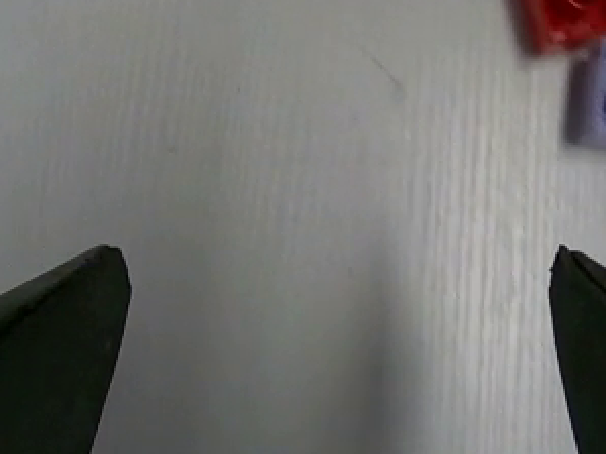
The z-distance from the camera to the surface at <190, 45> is 10.7 inches.
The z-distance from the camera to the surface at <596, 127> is 9.7 inches.
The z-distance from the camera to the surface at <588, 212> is 10.3 inches.
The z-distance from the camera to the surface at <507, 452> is 10.3 inches.
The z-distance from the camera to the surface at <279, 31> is 10.6 inches.
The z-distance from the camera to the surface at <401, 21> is 10.6 inches.
